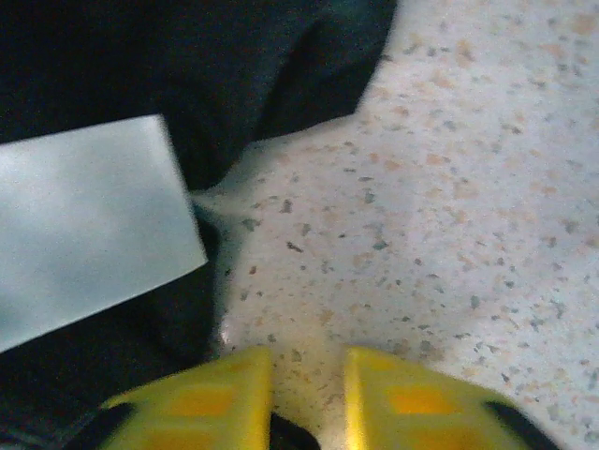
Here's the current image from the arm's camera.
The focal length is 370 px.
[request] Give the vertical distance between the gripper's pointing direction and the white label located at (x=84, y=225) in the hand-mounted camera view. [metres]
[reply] 0.046 metres up
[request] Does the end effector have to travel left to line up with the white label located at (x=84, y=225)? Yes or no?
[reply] yes
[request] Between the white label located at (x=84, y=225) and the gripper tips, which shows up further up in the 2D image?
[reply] the white label located at (x=84, y=225)
